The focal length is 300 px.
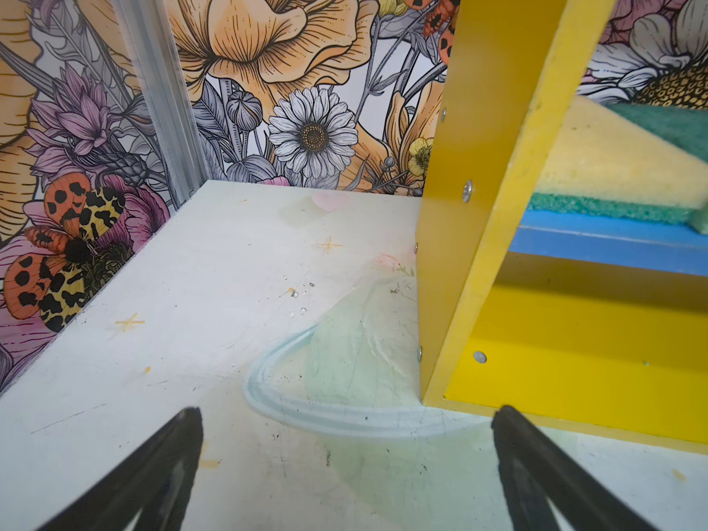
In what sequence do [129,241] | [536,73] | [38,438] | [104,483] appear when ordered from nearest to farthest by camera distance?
[104,483] < [536,73] < [38,438] < [129,241]

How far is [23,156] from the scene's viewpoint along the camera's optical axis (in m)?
0.24

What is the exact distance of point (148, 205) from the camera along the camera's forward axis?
39.4cm

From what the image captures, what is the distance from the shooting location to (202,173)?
18.04 inches

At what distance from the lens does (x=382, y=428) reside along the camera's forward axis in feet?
0.66

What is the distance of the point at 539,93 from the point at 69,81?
39.5 cm

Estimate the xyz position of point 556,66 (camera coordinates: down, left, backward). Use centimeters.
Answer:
(-5.4, -5.9, -8.7)

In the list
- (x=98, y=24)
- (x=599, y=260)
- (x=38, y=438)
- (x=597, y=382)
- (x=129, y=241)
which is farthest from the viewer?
(x=129, y=241)

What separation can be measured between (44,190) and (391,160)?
0.39 m

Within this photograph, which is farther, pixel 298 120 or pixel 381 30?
pixel 298 120

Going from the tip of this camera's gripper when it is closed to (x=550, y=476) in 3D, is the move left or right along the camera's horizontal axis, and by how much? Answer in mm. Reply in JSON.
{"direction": "right", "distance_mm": 50}

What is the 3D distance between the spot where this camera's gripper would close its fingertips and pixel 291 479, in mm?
114

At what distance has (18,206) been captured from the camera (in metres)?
0.24

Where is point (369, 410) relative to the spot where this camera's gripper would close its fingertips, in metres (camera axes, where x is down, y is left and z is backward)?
(0.046, -0.013, -0.114)

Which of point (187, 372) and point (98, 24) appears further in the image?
point (98, 24)

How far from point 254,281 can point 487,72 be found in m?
0.24

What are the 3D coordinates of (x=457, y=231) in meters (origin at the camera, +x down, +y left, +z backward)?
(-0.018, -0.057, -0.166)

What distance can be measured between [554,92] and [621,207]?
0.06m

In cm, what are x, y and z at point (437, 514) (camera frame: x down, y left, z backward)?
(12.9, -4.6, -17.1)

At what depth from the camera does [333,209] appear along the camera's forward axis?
0.40 m

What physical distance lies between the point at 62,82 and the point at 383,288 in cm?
35.3

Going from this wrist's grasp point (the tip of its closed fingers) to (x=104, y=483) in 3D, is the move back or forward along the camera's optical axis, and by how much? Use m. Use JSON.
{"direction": "back", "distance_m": 0.032}

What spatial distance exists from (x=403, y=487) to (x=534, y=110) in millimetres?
190

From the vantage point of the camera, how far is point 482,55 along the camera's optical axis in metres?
0.15

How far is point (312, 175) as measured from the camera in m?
0.46

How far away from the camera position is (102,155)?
12.55 inches

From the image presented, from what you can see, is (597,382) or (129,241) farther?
(129,241)
